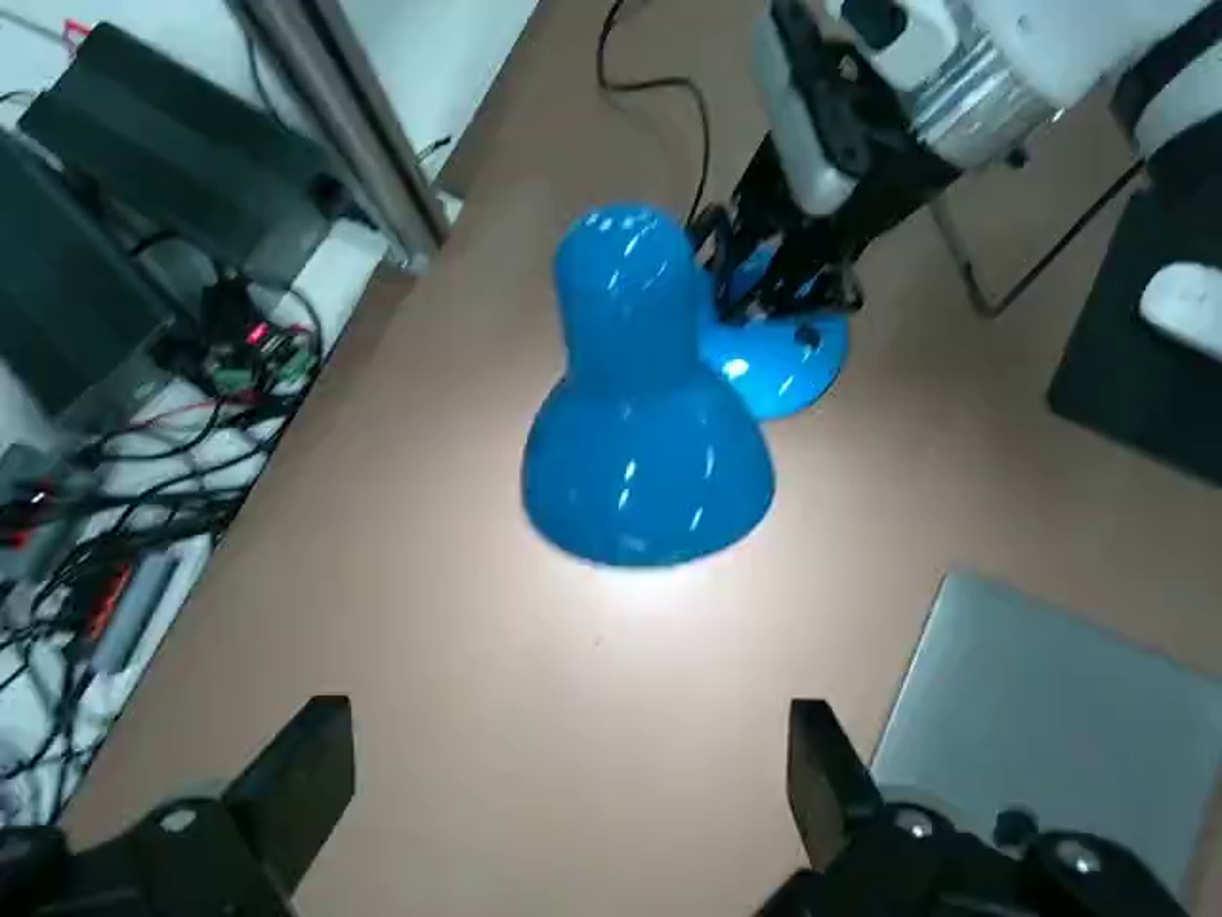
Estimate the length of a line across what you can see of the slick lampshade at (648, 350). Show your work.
Real span ≈ 13.5 cm
Edge pixels: (648, 207), (648, 566)
Span in pixels = 566 − 207 = 359 px
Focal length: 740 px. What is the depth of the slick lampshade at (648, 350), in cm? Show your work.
Distance from the camera = focal length × real span ÷ span in pixels = 740 × 13.5 ÷ 359 = 27.8 cm
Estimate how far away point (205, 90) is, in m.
0.598
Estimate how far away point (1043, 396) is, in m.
0.570
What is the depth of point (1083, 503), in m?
0.552
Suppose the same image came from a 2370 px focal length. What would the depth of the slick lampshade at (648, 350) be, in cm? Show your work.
Distance from the camera = focal length × real span ÷ span in pixels = 2370 × 13.5 ÷ 359 = 89.1 cm
